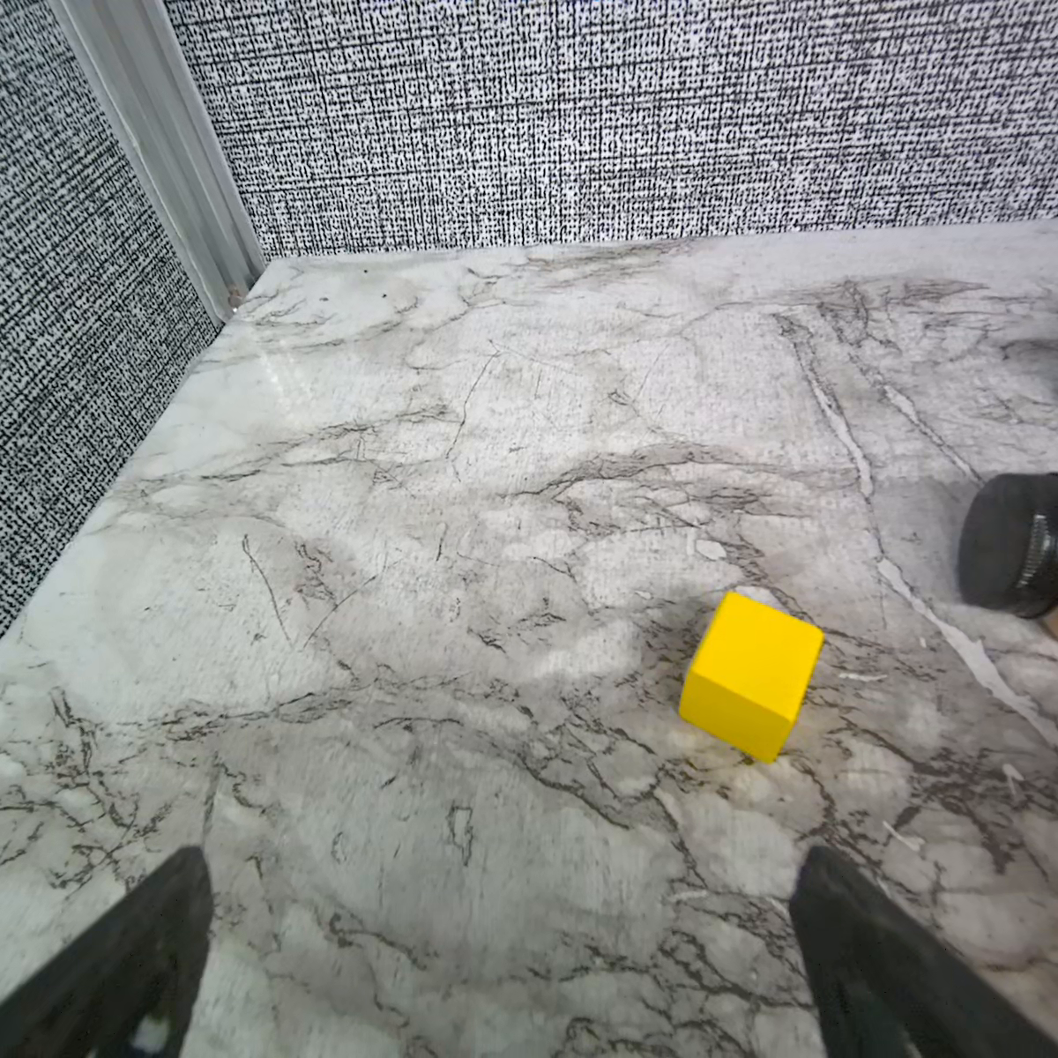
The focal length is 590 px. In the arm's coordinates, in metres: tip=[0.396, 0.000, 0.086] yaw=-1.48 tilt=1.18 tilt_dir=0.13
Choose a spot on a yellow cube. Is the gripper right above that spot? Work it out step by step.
Yellow cube: pixel (757, 655)
Where the gripper would land: (523, 954)
Error right in the picture ≈ 0.071 m
Error up in the picture ≈ 0.061 m
Picture right, in the arm's axes = (cos(yaw), sin(yaw)) = (cos(-1.48), sin(-1.48)) = (0.091, -0.996)
Picture up, in the arm's axes = (-sin(yaw), cos(yaw)) = (0.996, 0.091)
Move = error right × picture right + error up × picture up = 0.071 × (0.091, -0.996) + 0.061 × (0.996, 0.091) = (0.067, -0.065) m
Goal = tip + move = (0.396, 0.000) + (0.067, -0.065) = (0.463, -0.065) m
Length of the move = √(0.067² + (-0.065)²) = 0.093 m
Lined up (within 0.02 m)? 0.093 ≥ 0.02, so no
